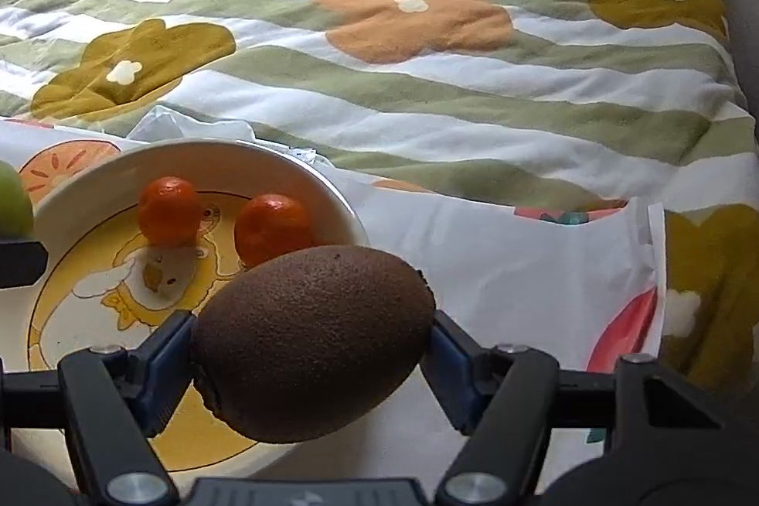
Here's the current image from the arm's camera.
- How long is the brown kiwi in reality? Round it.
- 2 inches
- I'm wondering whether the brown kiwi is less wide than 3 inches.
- yes
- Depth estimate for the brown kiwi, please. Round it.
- 5 inches
